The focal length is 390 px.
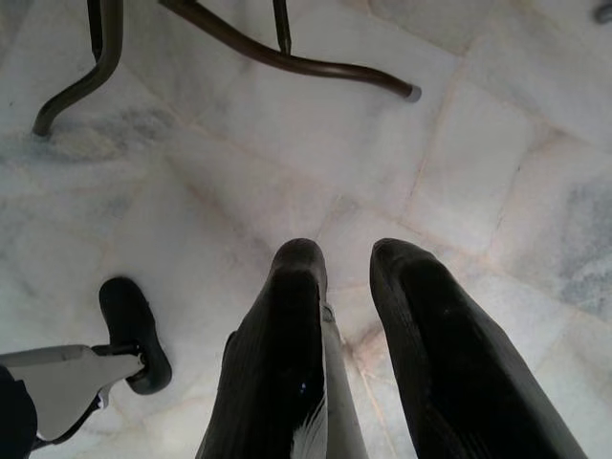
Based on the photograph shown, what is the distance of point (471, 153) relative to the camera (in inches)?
25.60

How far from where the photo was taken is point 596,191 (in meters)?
0.641

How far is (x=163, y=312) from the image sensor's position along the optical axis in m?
0.650

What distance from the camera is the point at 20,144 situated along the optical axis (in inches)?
26.68

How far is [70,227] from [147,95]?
265 millimetres

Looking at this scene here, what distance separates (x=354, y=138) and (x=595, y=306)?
48.5cm

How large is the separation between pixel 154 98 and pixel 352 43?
0.357 m

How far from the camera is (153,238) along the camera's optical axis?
657mm

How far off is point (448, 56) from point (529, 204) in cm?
28.5

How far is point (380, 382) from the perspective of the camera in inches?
25.05

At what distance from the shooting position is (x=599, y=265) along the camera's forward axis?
2.084ft

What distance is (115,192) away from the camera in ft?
2.178

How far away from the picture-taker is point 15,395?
1.088 ft

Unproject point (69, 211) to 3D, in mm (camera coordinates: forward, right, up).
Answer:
(665, -411, 23)

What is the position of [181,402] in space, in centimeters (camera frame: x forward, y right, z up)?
(64.3, -21.0, -29.6)

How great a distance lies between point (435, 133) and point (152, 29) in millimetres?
526

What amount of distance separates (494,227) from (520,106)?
211 millimetres

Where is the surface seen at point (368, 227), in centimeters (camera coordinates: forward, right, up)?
(64.8, 10.4, -0.3)
